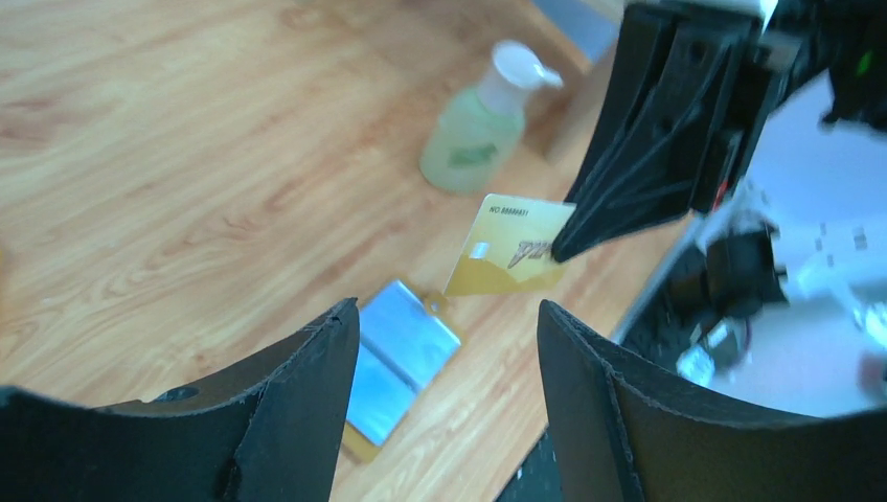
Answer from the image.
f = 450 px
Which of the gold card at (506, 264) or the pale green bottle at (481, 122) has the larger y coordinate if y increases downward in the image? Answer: the gold card
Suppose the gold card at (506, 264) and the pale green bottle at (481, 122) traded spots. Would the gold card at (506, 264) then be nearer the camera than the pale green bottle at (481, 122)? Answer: no
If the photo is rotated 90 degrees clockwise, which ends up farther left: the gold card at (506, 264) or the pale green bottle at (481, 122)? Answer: the gold card
